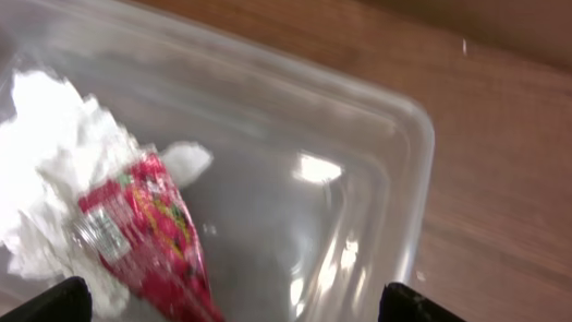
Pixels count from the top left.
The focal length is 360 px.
Report the depth value at the red wrapper at (149, 248). Use cm.
21.0 centimetres from the camera.

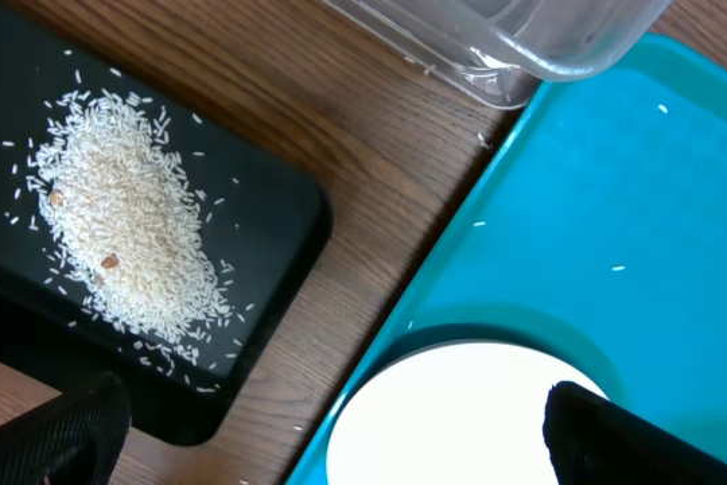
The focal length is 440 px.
Report the depth value at the black tray at (271, 217). Use cm.
26.1 centimetres from the camera.

